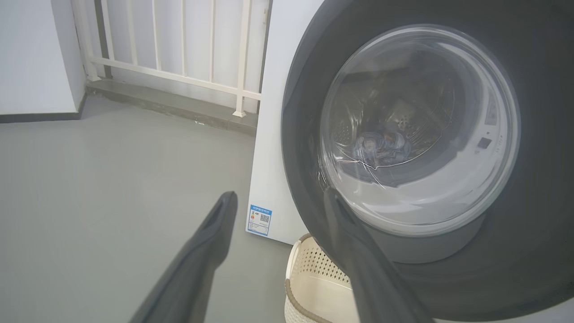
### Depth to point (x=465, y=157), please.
Somewhere near 46.0cm.

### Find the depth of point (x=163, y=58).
Looks like 122.9cm.

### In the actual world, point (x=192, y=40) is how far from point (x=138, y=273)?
I get 111.2cm.

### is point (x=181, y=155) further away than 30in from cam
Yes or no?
Yes.

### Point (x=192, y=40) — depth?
Looks like 114.3cm.

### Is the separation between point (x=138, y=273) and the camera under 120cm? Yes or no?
Yes.

